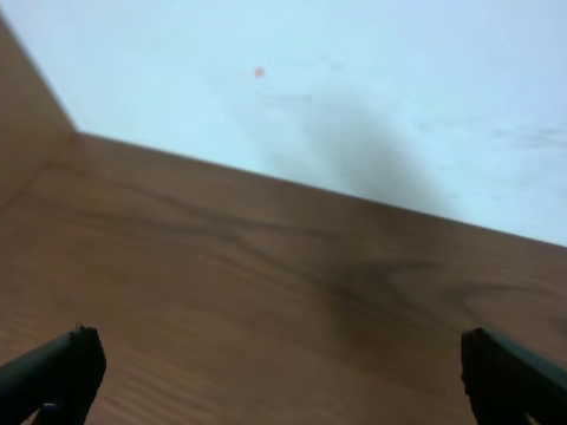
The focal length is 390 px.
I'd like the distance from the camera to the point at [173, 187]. roughly 54.6 centimeters
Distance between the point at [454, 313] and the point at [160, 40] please roughly 44.0 centimeters
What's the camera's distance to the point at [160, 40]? roughly 42.7 centimeters
